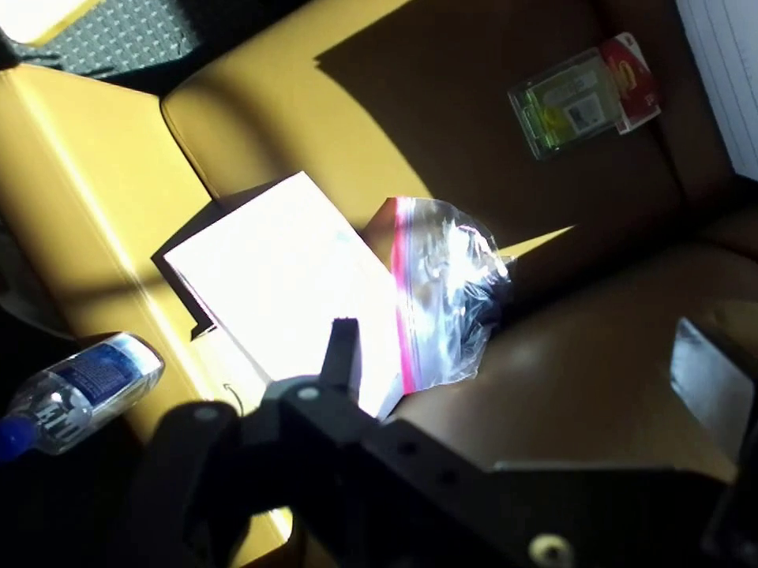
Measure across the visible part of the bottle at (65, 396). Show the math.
Actual size: about 6.7 cm
Endpoints: (46, 368), (92, 435)
Apparent size = sqrt((92 - 46)^2 + (435 - 368)^2) = 81 px
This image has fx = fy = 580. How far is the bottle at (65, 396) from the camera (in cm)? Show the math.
Depth = focal length * actual size / apparent size = 580 * 6.7 / 81 = 48.0 cm
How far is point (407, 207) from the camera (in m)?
0.761
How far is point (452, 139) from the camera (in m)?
0.739
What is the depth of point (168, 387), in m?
0.601
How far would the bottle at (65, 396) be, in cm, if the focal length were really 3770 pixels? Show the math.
Depth = focal length * actual size / apparent size = 3770 * 6.7 / 81 = 311.8 cm
